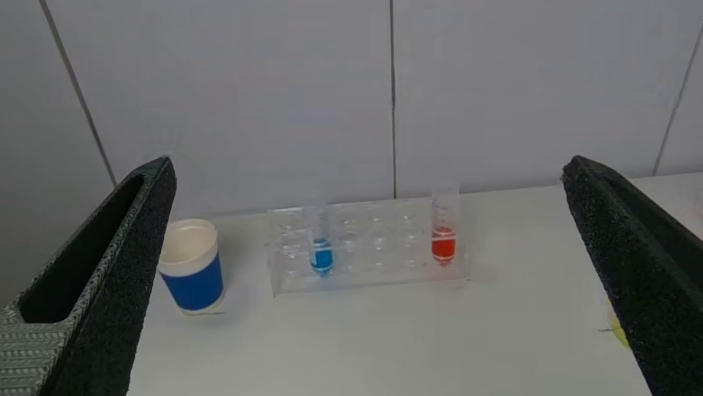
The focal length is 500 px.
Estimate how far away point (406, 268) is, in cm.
59.4
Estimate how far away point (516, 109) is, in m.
0.669
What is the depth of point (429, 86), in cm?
64.5
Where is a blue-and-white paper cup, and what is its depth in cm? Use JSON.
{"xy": [188, 267], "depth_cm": 52.9}
